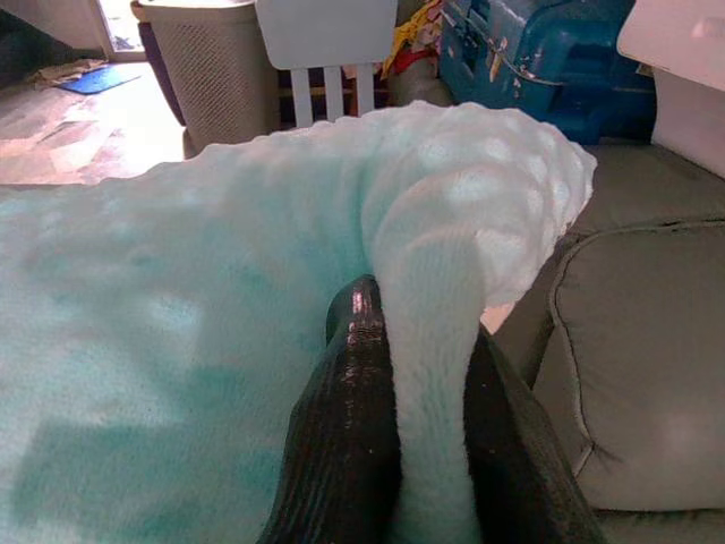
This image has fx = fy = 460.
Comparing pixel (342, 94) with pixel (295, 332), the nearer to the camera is pixel (295, 332).
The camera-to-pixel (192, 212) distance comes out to 12.4 centimetres.
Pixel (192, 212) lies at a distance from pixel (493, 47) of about 78.3 centimetres.
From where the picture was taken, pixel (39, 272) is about 11.0 centimetres away.
